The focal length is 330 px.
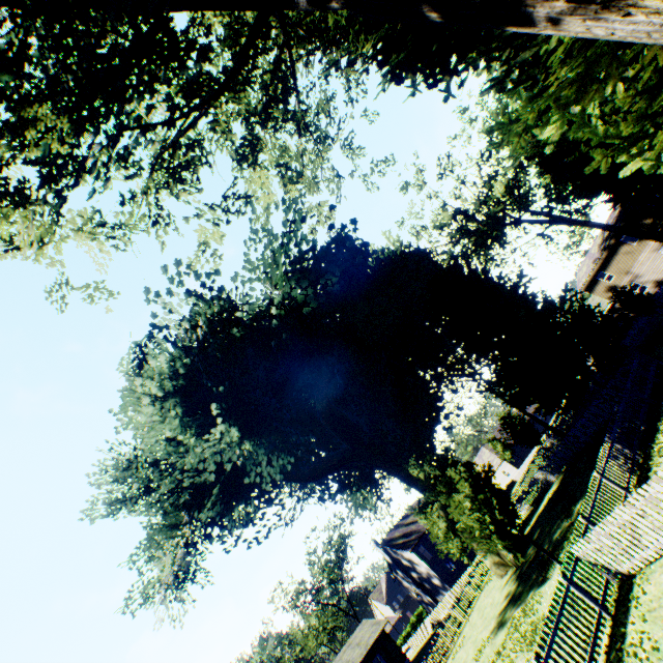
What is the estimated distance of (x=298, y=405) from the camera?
25.7 m

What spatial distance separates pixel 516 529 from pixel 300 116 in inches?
782

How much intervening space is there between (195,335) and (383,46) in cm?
1980

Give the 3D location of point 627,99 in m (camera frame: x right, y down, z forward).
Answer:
(7.43, -5.82, 8.33)

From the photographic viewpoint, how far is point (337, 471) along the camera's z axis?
37438mm

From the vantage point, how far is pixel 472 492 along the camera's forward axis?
15.6 m

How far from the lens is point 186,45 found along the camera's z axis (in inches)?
213

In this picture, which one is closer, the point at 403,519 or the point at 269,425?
the point at 269,425

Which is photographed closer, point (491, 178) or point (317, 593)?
point (491, 178)

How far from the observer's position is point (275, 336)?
24.0 meters

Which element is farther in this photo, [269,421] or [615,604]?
[269,421]

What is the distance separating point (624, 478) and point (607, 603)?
542 cm

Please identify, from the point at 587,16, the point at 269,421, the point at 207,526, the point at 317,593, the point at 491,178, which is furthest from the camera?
the point at 317,593

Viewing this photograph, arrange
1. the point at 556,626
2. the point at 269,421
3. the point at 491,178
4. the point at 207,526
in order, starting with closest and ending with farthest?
the point at 556,626, the point at 269,421, the point at 207,526, the point at 491,178

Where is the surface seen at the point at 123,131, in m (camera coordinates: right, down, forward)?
(-3.64, -3.51, 5.81)

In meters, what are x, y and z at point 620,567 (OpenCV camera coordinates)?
(8.11, 6.63, 9.32)

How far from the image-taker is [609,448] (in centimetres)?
1395

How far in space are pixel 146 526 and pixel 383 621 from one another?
94.7 ft

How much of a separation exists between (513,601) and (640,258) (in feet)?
135

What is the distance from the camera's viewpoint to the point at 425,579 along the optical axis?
48812mm

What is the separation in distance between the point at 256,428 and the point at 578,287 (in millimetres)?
47088

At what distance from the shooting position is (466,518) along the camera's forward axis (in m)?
15.4

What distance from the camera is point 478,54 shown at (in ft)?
34.0
